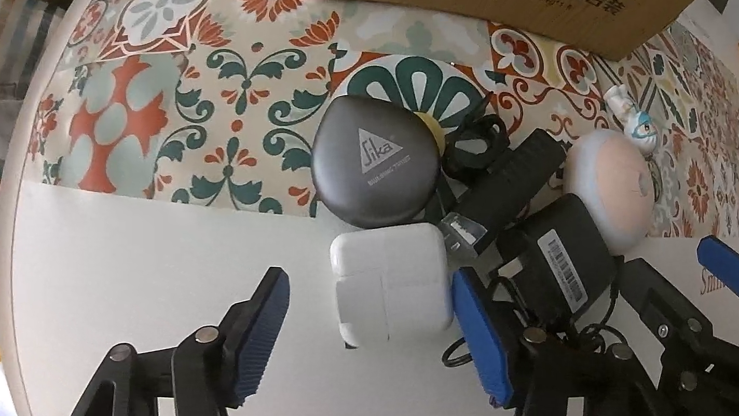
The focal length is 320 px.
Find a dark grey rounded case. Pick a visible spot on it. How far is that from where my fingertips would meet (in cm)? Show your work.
Where the fingertips would meet: at (369, 274), depth ~ 13.1 cm
Dark grey rounded case: at (374, 171), depth ~ 12.1 cm
Forward = object depth - fingertip depth = 12.1 - 13.1 = -1.0 cm
Right of the fingertips ~ 0.2 cm
Down from the fingertips ~ -4.2 cm
Straight-line distance = sqrt(forward**2 + right**2 + down**2) = sqrt((-1.0)**2 + 0.2**2 + (-4.2)**2) = 4.3 cm
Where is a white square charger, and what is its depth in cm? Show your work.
Pixel: (389, 291)
Edge pixels: (334, 292), (449, 277)
Size in pixels = sqrt((449 - 334)**2 + (292 - 277)**2) = 116 px
True size ~ 4.3 cm
Distance = focal length * true size / size in pixels = 320 * 4.3 / 116 = 11.9 cm
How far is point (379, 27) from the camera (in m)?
0.168
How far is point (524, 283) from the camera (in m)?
0.118
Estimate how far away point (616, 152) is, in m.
0.128
